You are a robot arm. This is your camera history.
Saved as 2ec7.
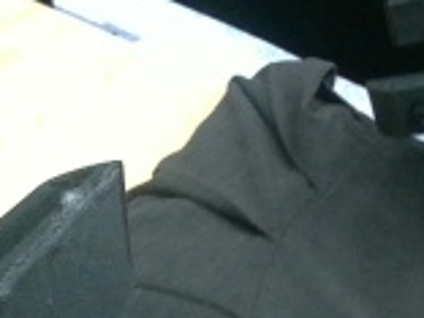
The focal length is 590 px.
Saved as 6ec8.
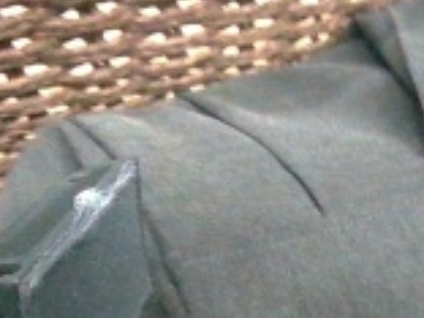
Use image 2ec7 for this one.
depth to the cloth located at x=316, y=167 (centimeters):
29.6
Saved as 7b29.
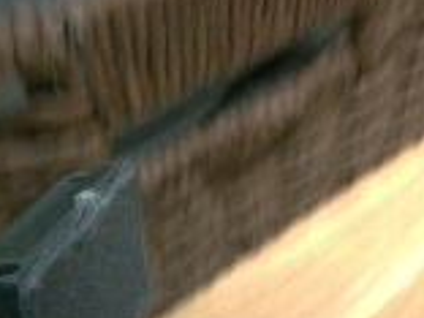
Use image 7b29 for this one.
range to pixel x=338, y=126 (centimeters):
19.5
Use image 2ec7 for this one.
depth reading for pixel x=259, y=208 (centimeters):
27.6
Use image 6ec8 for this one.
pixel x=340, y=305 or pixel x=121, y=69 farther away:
pixel x=121, y=69
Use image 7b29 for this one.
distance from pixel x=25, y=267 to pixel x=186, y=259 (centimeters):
11.4
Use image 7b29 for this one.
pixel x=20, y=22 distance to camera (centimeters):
11.7
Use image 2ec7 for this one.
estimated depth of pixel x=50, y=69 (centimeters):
41.8
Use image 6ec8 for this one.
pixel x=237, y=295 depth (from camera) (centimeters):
15.4
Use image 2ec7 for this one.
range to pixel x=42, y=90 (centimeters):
39.9
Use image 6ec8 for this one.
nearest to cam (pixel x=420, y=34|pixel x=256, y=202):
pixel x=256, y=202
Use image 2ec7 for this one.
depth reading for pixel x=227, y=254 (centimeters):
25.4
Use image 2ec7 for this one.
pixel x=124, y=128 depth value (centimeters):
37.5
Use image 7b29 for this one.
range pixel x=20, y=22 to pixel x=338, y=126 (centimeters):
11.1
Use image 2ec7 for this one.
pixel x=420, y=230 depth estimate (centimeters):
27.7
